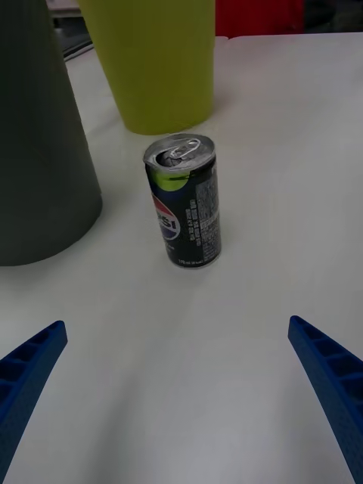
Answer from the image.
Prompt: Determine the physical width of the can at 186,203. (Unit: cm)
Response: 4.9 cm.

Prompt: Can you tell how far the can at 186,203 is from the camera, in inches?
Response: 8.3 in.

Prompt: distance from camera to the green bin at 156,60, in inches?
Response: 15.1 in.

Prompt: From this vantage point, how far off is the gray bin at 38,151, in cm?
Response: 24.3 cm.

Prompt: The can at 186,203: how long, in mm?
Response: 111 mm.

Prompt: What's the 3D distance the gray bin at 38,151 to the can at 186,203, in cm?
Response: 13.3 cm.

